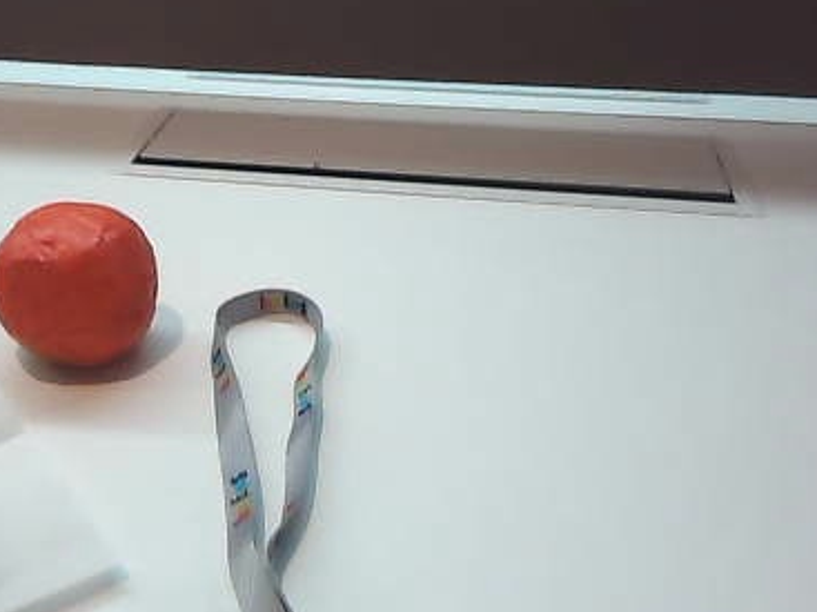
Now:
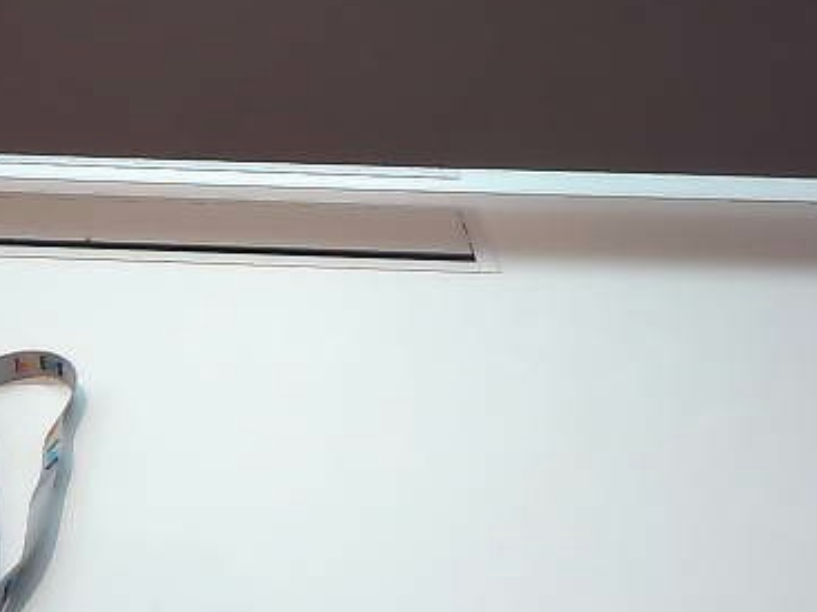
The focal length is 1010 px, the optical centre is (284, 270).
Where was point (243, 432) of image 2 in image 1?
[495, 388]
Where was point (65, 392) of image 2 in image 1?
[310, 334]
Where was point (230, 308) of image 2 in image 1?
[469, 247]
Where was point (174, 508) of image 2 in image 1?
[431, 466]
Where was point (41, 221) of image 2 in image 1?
[269, 144]
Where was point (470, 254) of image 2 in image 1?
[728, 194]
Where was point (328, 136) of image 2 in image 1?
[569, 58]
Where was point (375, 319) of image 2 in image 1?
[626, 266]
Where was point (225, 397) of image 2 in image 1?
[473, 347]
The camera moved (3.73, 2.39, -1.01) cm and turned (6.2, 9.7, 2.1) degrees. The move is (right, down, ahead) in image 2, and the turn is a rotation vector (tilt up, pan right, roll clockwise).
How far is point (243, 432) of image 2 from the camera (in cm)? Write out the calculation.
Match in image 1: (495, 388)
Lens distortion: small
With the camera's turn undone = (495, 388) rotated by (-6.2, -9.7, -2.1) degrees = (329, 492)
Parallax in x = 329 - 243 = 86 px
Pixels from centre = 329 - 284 = 45 px
Depth = (focal length * move right - pixels from centre * move ahead) / parallax = (1010 * 3.73 - 45 * (-1.01)) / 86 = (3767.3 - (-45.45)) / 86 = 3812.75 / 86 = 44.3 cm
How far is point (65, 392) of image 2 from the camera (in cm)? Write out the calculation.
Match in image 1: (310, 334)
Lens distortion: small
With the camera's turn undone = (310, 334) rotated by (-6.2, -9.7, -2.1) degrees = (142, 449)
Parallax in x = 142 - 65 = 77 px
Pixels from centre = 142 - 284 = -142 px
Depth = (focal length * move right - pixels from centre * move ahead) / parallax = (1010 * 3.73 - (-142) * (-1.01)) / 77 = (3767.3 - 143.42) / 77 = 3623.88 / 77 = 47.1 cm
